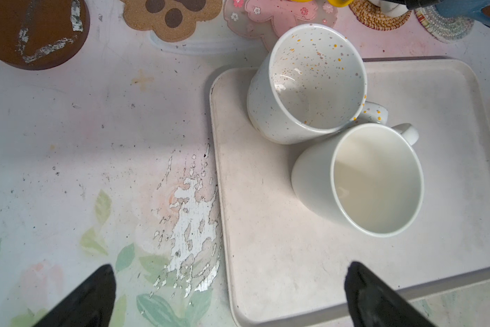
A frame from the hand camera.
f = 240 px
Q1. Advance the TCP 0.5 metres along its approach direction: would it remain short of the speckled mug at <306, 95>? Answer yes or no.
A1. No.

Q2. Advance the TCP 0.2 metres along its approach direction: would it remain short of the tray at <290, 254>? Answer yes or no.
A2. No.

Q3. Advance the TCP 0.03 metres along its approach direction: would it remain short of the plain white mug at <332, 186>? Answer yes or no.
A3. Yes.

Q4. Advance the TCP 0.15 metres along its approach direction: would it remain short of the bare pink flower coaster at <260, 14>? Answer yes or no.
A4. Yes.

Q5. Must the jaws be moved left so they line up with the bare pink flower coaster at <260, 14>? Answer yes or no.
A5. No.

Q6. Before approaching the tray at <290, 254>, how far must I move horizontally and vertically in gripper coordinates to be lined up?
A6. 0.066 metres to the right and 0.145 metres down.

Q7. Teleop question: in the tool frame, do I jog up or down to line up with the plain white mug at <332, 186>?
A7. Down.

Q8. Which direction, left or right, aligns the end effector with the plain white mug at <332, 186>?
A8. right

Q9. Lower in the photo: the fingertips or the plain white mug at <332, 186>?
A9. The fingertips.

